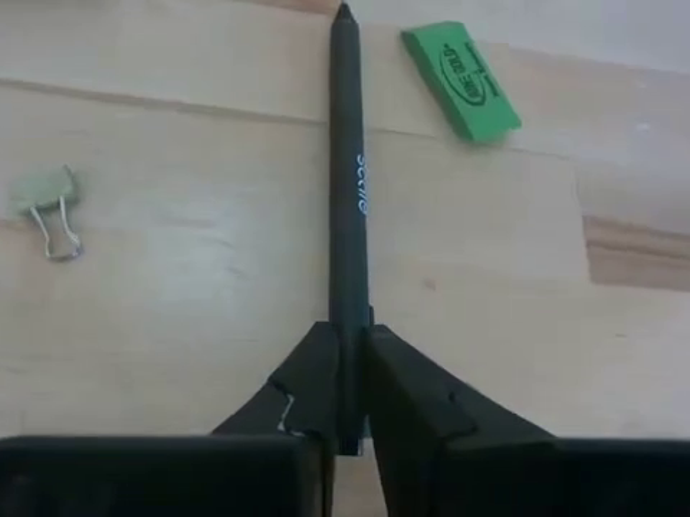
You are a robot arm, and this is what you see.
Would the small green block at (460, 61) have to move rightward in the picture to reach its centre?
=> no
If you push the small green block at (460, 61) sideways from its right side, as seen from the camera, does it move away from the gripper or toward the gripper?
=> toward the gripper
